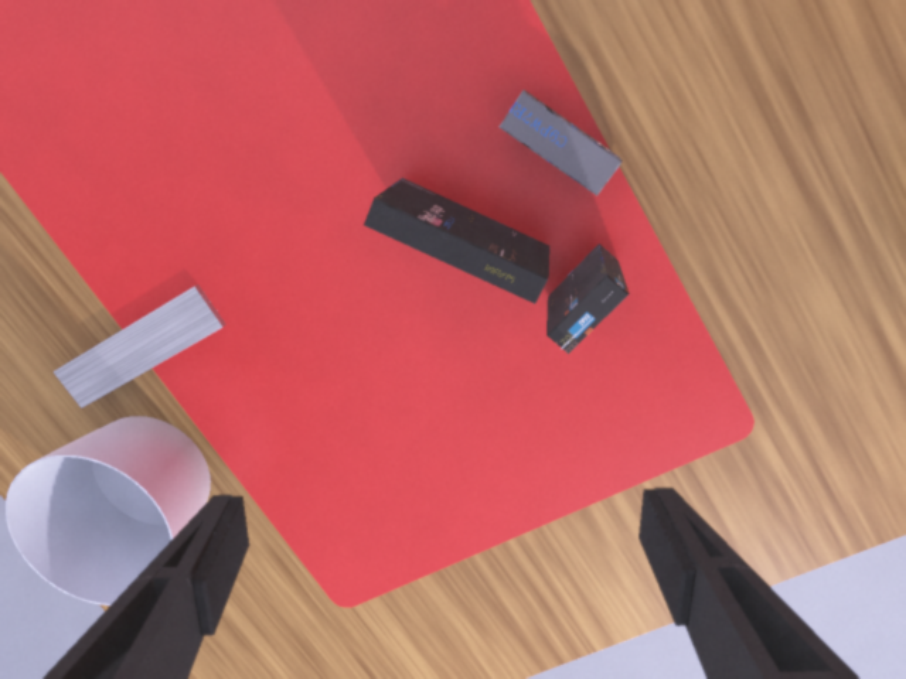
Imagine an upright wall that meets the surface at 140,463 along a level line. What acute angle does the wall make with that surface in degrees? 8 degrees
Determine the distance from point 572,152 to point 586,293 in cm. 7.0 centimetres
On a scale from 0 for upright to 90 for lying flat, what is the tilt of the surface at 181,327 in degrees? 90 degrees
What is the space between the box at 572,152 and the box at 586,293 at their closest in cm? 2.7 centimetres
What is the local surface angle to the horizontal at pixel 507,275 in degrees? 0 degrees
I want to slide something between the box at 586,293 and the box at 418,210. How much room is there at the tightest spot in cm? 1.4 centimetres
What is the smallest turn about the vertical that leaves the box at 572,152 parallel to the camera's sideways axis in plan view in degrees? 33 degrees
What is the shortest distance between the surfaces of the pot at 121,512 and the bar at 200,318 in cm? 1.6 centimetres
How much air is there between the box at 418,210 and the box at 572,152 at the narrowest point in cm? 3.6 centimetres
